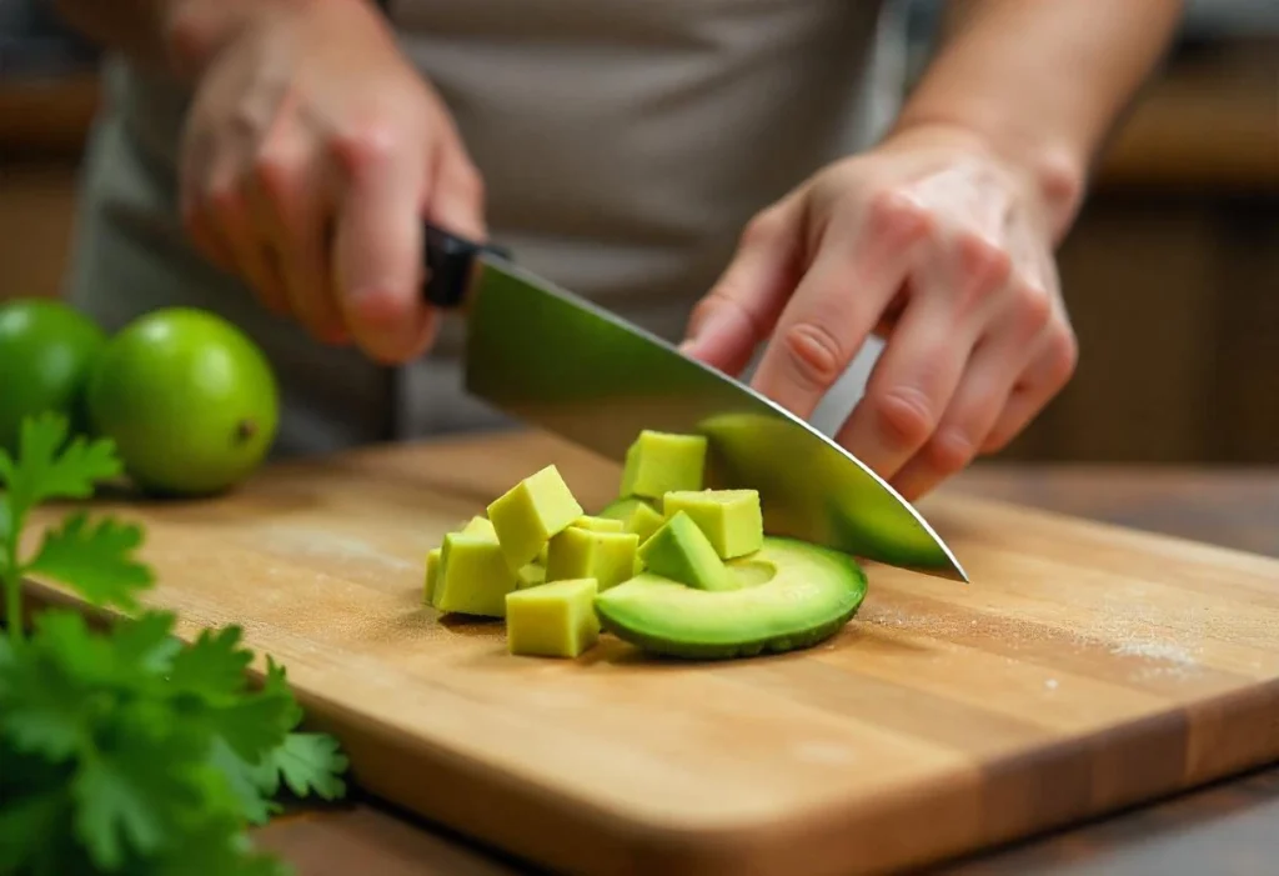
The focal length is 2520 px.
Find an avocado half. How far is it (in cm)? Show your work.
Pixel: (743, 612)
Opposite edges: (602, 625), (863, 585)
Size in the image = sqrt((863 - 602)^2 + (625 - 585)^2) = 264 px
Actual size ≈ 6.9 cm
Depth = focal length * actual size / size in the image = 2520 * 6.9 / 264 = 65.9 cm
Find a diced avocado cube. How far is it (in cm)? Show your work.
Pixel: (532, 515)
Opposite edges: (502, 552), (562, 477)
Size in the image = sqrt((562 - 502)^2 + (552 - 477)^2) = 96 px
Actual size ≈ 2.6 cm
Depth = focal length * actual size / size in the image = 2520 * 2.6 / 96 = 68.2 cm
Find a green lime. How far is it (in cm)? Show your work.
Pixel: (185, 401)
Opposite edges: (119, 333), (252, 471)
Size in the image = sqrt((252 - 119)^2 + (471 - 333)^2) = 192 px
Actual size ≈ 6.6 cm
Depth = focal length * actual size / size in the image = 2520 * 6.6 / 192 = 86.6 cm
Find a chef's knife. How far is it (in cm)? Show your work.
Pixel: (662, 394)
Opposite edges: (429, 279), (966, 574)
Size in the image = sqrt((966 - 429)^2 + (574 - 279)^2) = 613 px
Actual size ≈ 19.5 cm
Depth = focal length * actual size / size in the image = 2520 * 19.5 / 613 = 80.2 cm
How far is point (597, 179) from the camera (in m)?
0.995
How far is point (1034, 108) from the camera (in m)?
0.839
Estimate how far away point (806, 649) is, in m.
0.665
